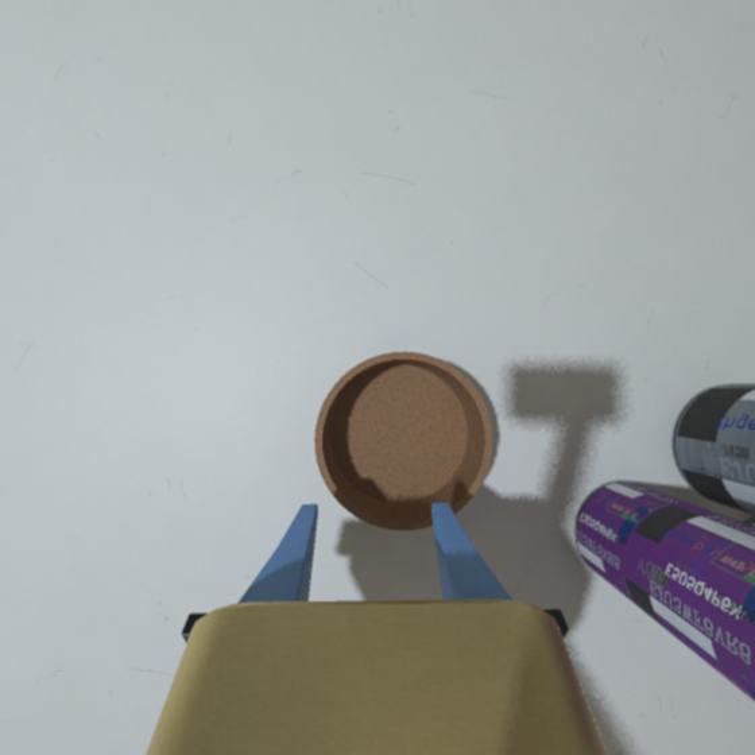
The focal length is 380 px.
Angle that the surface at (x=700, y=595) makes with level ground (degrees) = 90
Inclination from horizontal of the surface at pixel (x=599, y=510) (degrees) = 90
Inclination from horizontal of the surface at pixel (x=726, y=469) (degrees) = 90
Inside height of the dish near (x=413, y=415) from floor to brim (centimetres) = 2.7
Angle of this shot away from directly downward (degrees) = 2
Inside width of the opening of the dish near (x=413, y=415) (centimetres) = 7.6
